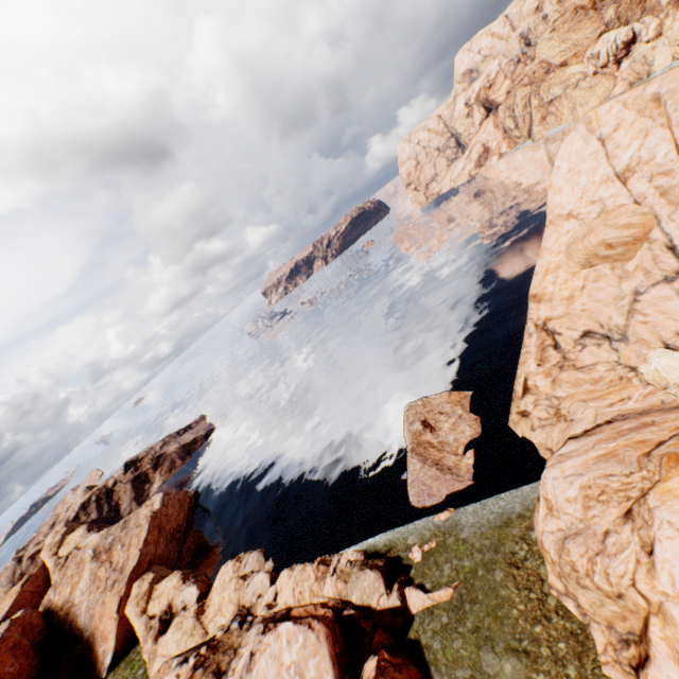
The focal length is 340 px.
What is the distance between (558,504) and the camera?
62.0 ft

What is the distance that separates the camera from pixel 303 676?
64.0 ft

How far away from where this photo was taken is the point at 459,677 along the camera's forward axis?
1775 centimetres

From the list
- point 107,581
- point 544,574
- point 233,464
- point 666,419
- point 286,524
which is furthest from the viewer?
point 233,464

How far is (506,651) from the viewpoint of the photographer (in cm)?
1752

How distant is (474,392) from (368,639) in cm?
2551

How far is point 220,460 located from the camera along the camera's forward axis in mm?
72500

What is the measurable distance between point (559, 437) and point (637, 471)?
9685mm

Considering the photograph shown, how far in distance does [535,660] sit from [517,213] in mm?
75654

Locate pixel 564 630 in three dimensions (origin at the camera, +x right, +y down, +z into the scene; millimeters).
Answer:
(11185, 14449, 16844)

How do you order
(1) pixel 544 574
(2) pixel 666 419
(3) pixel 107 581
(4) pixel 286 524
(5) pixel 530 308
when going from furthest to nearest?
(3) pixel 107 581, (4) pixel 286 524, (5) pixel 530 308, (1) pixel 544 574, (2) pixel 666 419

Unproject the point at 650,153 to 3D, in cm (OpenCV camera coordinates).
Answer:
(1810, -1082, 1973)

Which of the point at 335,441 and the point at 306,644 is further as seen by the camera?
the point at 335,441

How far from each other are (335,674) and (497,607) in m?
10.0

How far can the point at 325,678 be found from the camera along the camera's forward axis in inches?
758

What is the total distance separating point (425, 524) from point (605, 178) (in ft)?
97.2

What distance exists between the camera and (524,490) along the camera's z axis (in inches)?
1045

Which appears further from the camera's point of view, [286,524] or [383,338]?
[383,338]

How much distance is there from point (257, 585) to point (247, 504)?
18.6m

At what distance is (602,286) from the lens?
82.7 feet

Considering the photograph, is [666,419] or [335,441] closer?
[666,419]

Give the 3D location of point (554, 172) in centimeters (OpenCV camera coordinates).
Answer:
(1697, -1320, 2681)

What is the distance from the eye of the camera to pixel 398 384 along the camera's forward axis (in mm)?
50531
